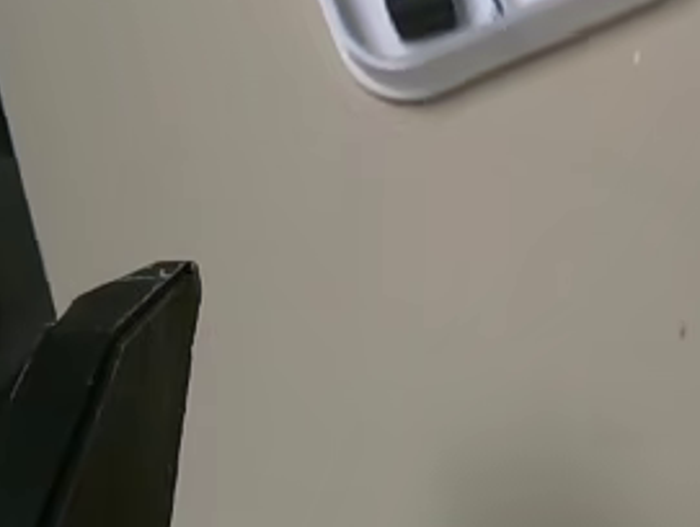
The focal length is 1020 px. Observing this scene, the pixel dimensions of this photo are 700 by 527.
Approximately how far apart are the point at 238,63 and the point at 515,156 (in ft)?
0.24

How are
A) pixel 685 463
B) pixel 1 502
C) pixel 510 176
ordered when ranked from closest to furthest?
pixel 1 502 → pixel 685 463 → pixel 510 176

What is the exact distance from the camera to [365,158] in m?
0.24

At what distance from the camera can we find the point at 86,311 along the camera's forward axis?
10.7cm

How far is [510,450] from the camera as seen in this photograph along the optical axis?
21.0 cm

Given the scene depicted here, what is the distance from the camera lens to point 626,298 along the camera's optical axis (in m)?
0.21

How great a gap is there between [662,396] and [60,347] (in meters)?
0.14

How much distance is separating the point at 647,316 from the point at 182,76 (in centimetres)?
12.8

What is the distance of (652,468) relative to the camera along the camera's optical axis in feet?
0.66

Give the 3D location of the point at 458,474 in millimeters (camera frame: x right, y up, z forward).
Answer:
(23, -44, 212)

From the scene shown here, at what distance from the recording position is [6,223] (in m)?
1.08

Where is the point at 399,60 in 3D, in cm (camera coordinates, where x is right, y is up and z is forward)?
(1.1, 4.7, 23.3)

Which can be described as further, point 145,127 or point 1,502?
point 145,127

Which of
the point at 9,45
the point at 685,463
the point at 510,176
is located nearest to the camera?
the point at 685,463

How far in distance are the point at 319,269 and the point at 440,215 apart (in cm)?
3.0

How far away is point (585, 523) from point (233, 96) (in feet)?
0.42

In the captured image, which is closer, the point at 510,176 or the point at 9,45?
the point at 510,176

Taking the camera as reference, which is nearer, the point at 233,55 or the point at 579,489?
the point at 579,489

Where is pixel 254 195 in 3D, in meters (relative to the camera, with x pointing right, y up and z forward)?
(-0.022, 0.016, 0.243)

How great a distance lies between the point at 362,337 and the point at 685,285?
0.07 meters

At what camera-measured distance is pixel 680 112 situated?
0.727ft

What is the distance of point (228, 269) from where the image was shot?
0.783 ft

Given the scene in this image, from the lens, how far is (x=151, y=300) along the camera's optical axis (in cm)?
11.2
